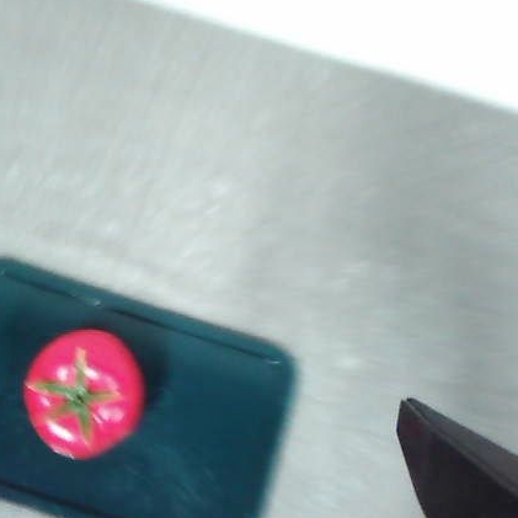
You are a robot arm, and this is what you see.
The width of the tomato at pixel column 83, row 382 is 7 centimetres.
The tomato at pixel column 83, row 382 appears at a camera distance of 34 centimetres.
